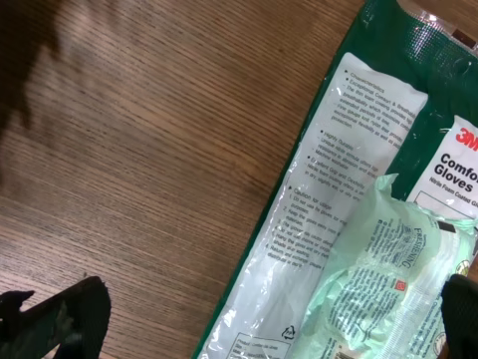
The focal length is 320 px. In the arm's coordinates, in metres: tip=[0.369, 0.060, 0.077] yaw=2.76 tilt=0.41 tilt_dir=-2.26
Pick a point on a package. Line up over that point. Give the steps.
Package: pixel (423, 115)
Spot straight below the gripper: (256, 230)
Offset right in the image ≈ 0.092 m
Offset up in the image ≈ 0.065 m
Image right, in the arm's axes = (cos(yaw), sin(yaw)) = (cos(2.76), sin(2.76)) = (-0.928, 0.372)
Image up, in the arm's axes = (-sin(yaw), cos(yaw)) = (-0.372, -0.928)
Move = offset right · image right + offset up · image up = 0.092 · (-0.928, 0.372) + 0.065 · (-0.372, -0.928) = (-0.110, -0.026) m
Target = tip + move = (0.369, 0.060) + (-0.110, -0.026) = (0.259, 0.034) m
Length of the move = √((-0.110)² + (-0.026)²) = 0.113 m
Lined up to begin with (within 0.02 m)? 0.113 ≥ 0.02, so no
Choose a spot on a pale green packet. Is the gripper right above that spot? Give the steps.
Pale green packet: pixel (401, 248)
Spot straight below the gripper: (256, 230)
Offset right in the image ≈ 0.065 m
Offset up in the image ≈ -0.002 m
Image right, in the arm's axes = (cos(yaw), sin(yaw)) = (cos(2.76), sin(2.76)) = (-0.928, 0.372)
Image up, in the arm's axes = (-sin(yaw), cos(yaw)) = (-0.372, -0.928)
Move = offset right · image right + offset up · image up = 0.065 · (-0.928, 0.372) + (-0.002) · (-0.372, -0.928) = (-0.060, 0.026) m
Target = tip + move = (0.369, 0.060) + (-0.060, 0.026) = (0.309, 0.086) m
Length of the move = √((-0.060)² + 0.026²) = 0.065 m
Lined up (within 0.02 m)? 0.065 ≥ 0.02, so no
